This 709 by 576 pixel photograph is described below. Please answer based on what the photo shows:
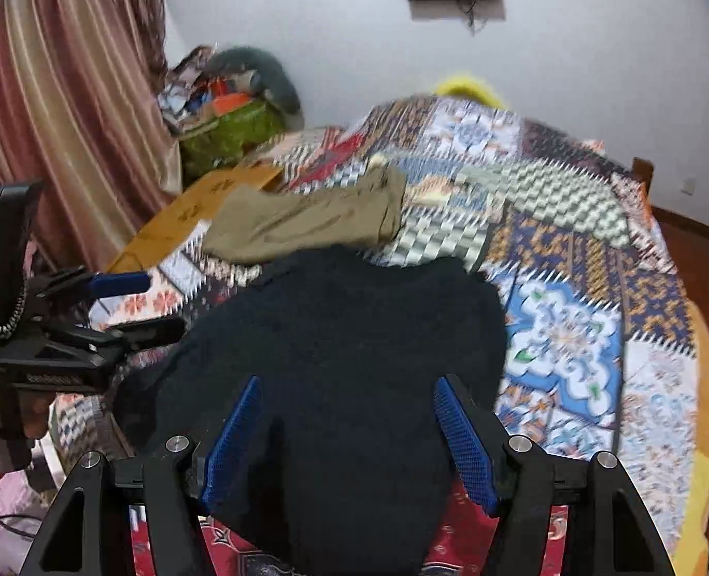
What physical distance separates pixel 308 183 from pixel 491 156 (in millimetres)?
361

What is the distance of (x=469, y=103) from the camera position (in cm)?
65.6

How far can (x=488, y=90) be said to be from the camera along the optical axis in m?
1.16

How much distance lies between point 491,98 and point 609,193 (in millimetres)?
1089

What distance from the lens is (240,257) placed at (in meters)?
0.43

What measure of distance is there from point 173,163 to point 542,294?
186.5cm

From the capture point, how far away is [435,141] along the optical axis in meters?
0.58

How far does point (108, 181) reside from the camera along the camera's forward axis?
1.24 meters

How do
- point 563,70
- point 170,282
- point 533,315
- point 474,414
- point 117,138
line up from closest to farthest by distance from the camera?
point 474,414 → point 533,315 → point 170,282 → point 563,70 → point 117,138

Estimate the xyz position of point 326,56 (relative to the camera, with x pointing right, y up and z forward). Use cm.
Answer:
(-13.3, 118.9, 132.2)

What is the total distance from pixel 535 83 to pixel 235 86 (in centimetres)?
149.5

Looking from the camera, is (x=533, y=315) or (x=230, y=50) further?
(x=230, y=50)

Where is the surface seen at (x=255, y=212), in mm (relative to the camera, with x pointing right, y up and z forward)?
(-168, 131, 520)

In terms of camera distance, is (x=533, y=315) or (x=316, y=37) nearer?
(x=533, y=315)

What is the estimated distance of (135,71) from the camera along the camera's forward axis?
1.19 meters

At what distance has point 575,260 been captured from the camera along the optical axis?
31.1cm

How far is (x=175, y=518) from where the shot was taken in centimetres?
4.4

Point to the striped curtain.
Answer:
[45, 114]
